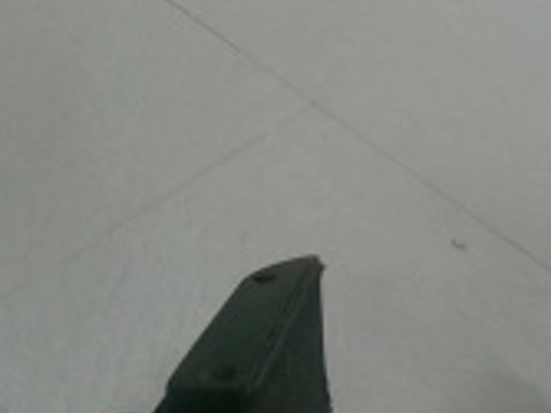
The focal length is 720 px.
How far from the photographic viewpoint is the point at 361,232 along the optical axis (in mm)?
153

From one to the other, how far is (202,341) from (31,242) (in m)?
0.094

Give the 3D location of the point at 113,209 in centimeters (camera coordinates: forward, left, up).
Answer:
(16.6, 3.3, -0.1)

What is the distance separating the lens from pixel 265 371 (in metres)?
0.073

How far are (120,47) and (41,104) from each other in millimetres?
26

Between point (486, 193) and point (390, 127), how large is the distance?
1.19 inches

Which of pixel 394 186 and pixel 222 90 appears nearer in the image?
pixel 394 186

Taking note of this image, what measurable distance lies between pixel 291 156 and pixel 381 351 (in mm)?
56

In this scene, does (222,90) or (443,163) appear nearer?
(443,163)

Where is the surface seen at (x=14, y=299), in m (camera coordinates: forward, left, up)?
(0.153, 0.049, -0.018)

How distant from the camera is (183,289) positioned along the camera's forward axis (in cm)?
14.9

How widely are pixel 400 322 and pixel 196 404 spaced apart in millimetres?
75

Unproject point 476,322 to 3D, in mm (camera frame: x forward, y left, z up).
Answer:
(135, -39, -22)

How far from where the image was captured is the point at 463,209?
15.4 centimetres

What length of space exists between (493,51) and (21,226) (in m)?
0.121

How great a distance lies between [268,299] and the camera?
87 mm

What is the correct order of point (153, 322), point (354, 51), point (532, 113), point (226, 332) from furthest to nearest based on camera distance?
point (354, 51), point (532, 113), point (153, 322), point (226, 332)

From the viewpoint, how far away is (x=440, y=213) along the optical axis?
154 millimetres

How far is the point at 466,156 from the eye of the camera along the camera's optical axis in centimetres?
16.4

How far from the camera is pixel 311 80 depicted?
0.188 meters

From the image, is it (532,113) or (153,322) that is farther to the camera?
(532,113)

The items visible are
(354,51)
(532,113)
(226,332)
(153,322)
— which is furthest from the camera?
(354,51)

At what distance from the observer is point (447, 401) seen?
0.124m
